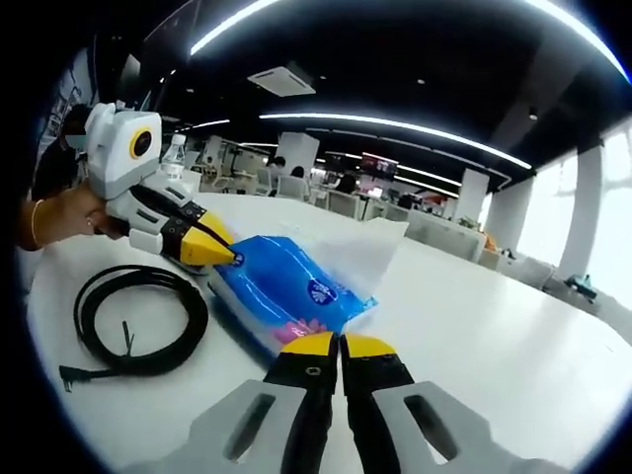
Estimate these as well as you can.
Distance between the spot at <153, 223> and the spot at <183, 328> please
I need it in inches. About 3.6 in, straight-line.
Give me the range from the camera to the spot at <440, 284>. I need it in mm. Around 416 mm.
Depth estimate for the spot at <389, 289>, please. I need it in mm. I'd estimate 330 mm.
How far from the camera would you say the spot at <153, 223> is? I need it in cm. Its depth is about 12.8 cm.
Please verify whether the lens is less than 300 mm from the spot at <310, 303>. yes
